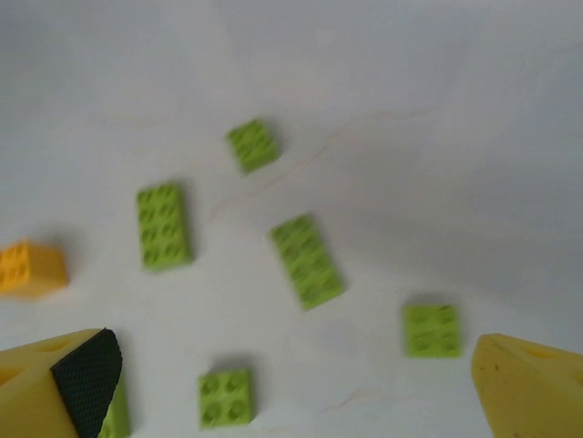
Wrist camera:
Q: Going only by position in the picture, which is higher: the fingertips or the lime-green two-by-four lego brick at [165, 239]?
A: the lime-green two-by-four lego brick at [165, 239]
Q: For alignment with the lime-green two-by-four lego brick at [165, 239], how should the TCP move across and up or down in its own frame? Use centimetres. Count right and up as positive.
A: (-9.5, -6.0)
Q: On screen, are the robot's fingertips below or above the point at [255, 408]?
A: above
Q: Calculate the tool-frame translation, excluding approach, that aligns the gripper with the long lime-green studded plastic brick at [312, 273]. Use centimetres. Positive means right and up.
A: (1.4, -7.6)
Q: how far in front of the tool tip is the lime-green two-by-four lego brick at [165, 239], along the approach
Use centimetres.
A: 16.0
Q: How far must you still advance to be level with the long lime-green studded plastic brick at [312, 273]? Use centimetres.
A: 14.1
